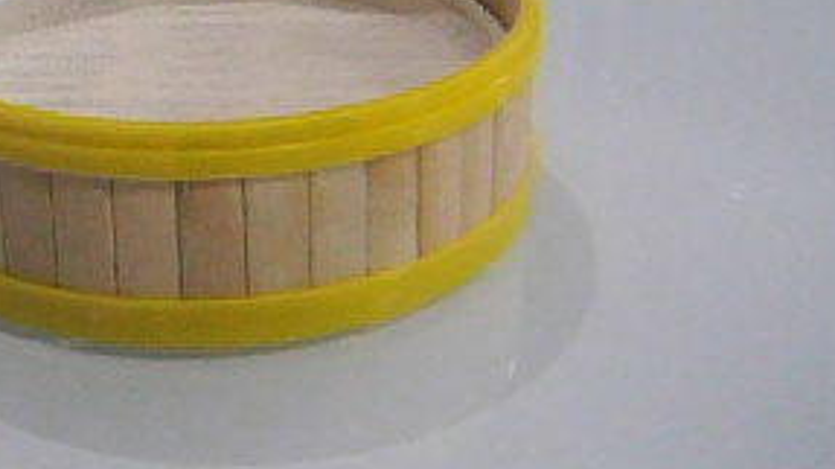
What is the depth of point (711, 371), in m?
0.40
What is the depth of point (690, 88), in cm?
57.1
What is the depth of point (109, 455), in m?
0.37
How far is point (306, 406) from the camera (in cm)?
38.6
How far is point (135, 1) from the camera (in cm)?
56.8
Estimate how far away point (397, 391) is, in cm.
39.2
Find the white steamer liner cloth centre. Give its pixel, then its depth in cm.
(155, 36), 54.3 cm
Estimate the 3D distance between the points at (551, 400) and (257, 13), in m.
0.23
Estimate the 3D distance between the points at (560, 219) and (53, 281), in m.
0.17
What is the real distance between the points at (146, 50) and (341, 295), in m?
0.16
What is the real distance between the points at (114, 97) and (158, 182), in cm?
11.3
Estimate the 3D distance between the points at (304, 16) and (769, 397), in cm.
24.4
